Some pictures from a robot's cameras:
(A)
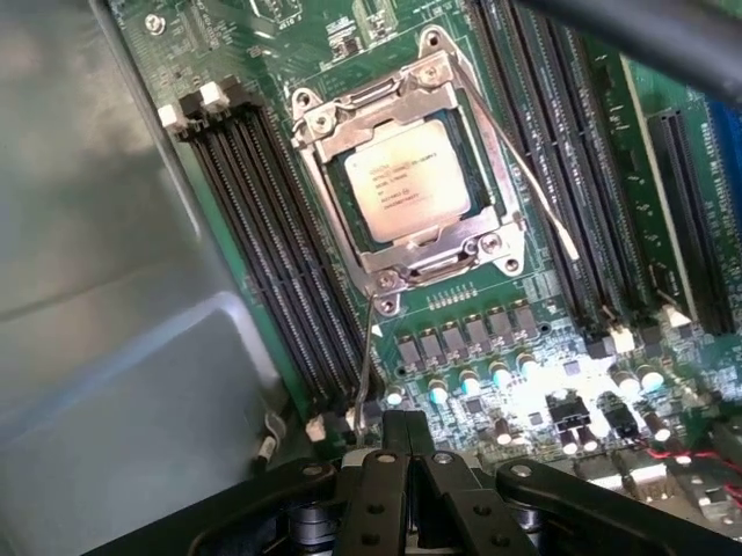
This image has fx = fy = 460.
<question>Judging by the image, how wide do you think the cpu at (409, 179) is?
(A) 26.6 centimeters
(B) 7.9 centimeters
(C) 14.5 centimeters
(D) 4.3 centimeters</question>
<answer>D</answer>
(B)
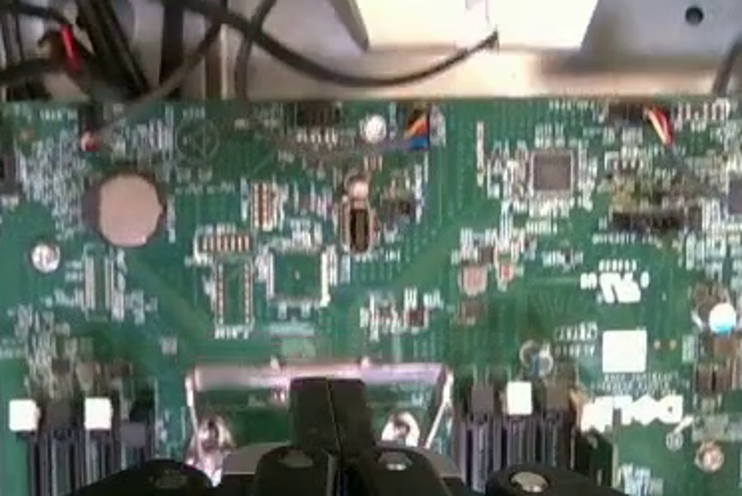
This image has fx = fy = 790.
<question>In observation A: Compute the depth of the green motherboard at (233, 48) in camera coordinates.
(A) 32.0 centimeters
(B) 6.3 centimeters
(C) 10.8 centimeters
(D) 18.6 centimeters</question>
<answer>D</answer>
